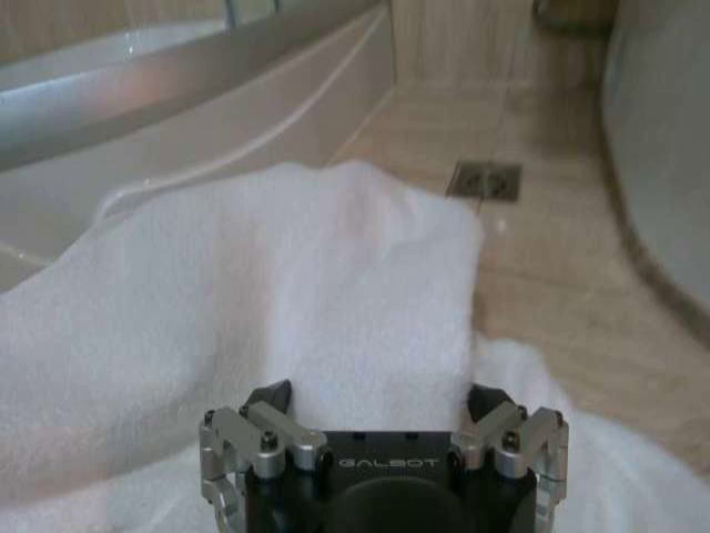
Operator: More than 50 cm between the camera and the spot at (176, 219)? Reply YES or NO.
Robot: NO
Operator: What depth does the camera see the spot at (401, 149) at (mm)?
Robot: 671 mm
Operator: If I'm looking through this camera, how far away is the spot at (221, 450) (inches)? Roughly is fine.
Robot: 6 in
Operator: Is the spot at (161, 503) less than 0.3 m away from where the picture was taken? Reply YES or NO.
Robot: YES
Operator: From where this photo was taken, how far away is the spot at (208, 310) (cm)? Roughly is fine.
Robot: 26 cm
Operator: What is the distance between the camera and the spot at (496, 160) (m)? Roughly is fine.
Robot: 0.60 m
